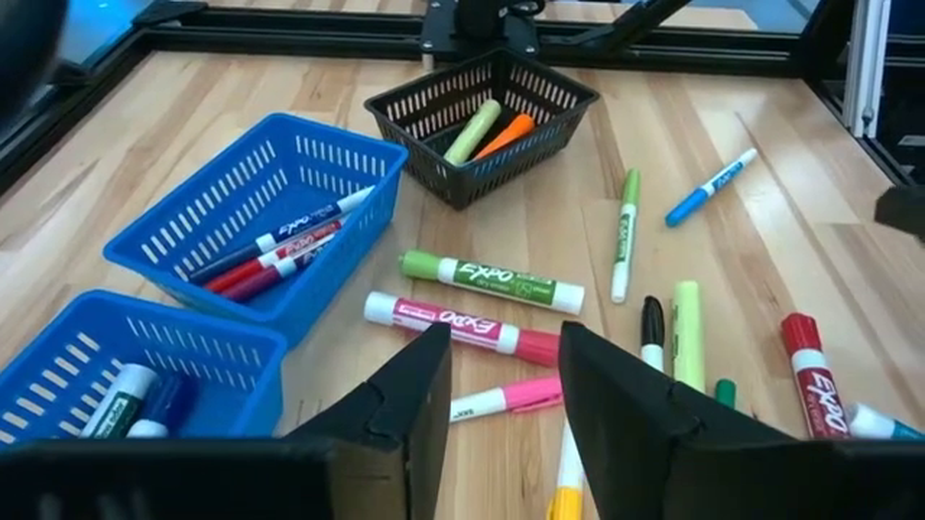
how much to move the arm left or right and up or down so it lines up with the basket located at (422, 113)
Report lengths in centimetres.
4.7 left and 4.0 up
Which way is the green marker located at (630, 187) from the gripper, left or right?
right
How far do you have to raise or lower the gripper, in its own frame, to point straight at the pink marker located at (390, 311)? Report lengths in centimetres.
6.7 down
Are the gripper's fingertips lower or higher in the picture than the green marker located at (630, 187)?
lower
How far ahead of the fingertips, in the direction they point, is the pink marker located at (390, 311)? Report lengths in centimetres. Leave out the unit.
15.8
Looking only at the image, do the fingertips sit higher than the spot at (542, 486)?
yes
